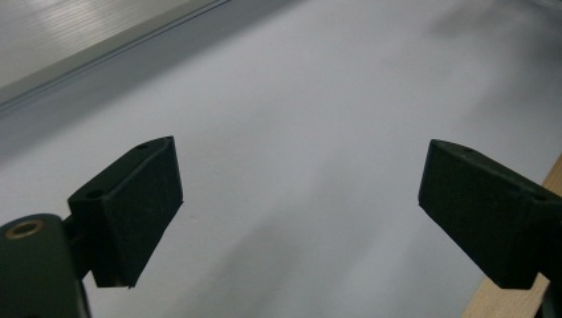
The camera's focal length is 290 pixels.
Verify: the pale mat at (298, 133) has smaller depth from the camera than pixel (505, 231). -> no
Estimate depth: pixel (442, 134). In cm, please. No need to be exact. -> Roughly 19 cm from the viewpoint.
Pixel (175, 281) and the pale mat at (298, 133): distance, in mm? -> The distance is about 108 mm.
